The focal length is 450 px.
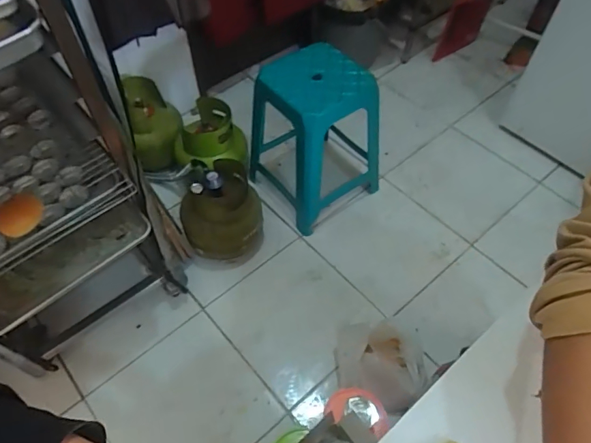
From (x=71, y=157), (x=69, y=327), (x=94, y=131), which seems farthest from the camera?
(x=69, y=327)

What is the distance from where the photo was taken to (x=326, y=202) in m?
1.557

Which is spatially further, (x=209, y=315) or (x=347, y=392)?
(x=209, y=315)

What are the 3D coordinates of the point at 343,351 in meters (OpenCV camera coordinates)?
(0.135, 0.368, 1.254)

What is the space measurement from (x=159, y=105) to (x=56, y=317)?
0.796 metres

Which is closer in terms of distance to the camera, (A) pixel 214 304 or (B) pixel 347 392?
(B) pixel 347 392

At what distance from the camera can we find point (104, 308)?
4.227ft

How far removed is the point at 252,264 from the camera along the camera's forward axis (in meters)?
1.433

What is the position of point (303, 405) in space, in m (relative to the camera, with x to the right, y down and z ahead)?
(0.022, 0.495, 1.186)

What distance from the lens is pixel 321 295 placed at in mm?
1375

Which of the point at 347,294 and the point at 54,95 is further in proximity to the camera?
the point at 347,294

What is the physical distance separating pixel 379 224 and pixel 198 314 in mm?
727

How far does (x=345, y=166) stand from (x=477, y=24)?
2.911 feet

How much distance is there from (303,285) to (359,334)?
0.239m

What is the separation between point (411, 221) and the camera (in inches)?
63.46

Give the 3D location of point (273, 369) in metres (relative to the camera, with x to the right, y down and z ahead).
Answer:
(-0.065, 0.423, 1.262)

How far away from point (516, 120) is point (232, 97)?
43.38 inches

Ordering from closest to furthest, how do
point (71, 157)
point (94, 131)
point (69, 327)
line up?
point (94, 131) < point (71, 157) < point (69, 327)

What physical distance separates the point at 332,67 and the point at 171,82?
656 millimetres

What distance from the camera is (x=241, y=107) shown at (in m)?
1.875

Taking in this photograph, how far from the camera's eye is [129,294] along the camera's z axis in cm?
130.6

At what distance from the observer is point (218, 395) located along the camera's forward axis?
1.235 metres

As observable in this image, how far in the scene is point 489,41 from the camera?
1.927 meters
